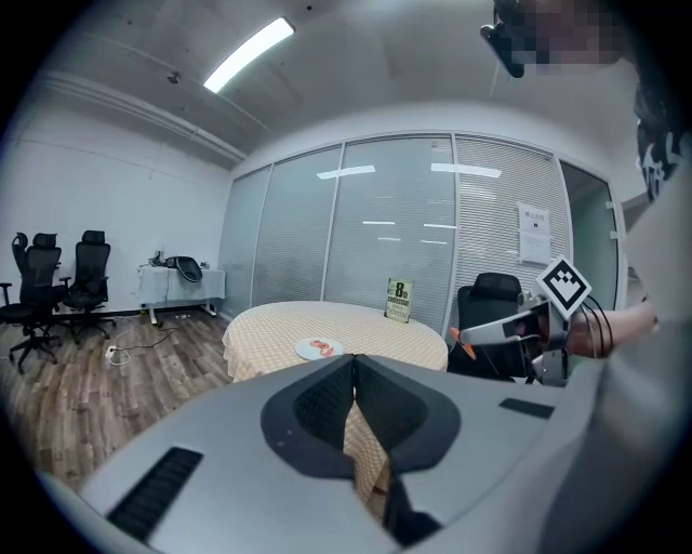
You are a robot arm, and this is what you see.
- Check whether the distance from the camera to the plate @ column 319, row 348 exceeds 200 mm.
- yes
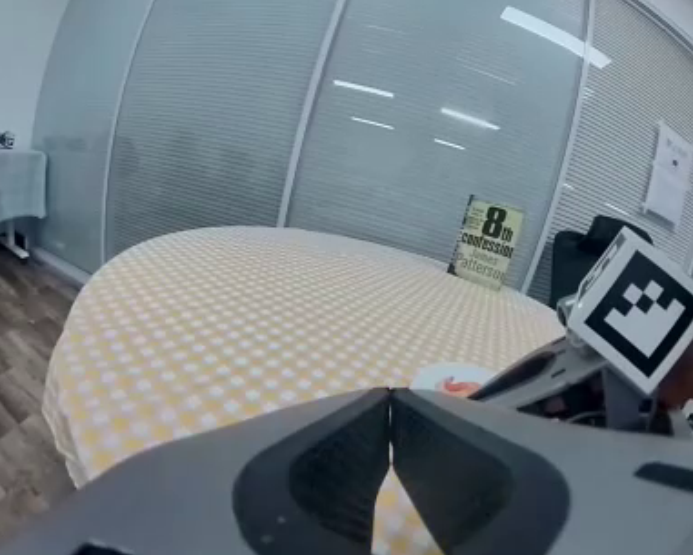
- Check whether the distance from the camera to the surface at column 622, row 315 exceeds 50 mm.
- yes
